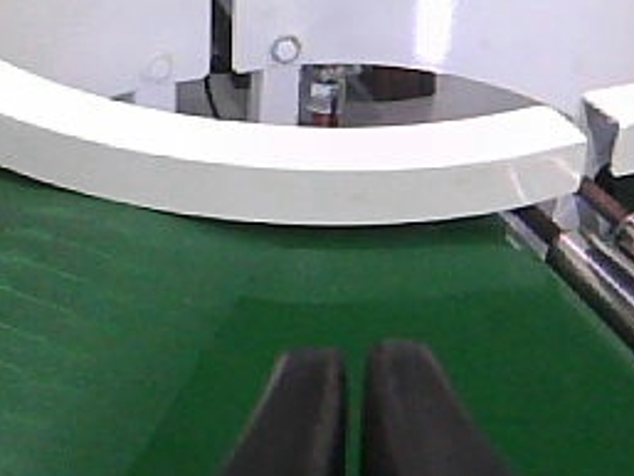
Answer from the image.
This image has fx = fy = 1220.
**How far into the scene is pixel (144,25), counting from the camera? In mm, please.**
about 1044 mm

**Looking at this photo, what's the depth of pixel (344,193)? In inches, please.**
about 22.5 in

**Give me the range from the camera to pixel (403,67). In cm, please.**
about 114.7 cm

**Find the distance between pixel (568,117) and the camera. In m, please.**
about 0.648 m

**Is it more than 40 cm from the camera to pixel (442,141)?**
yes

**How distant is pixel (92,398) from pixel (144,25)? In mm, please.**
about 612 mm

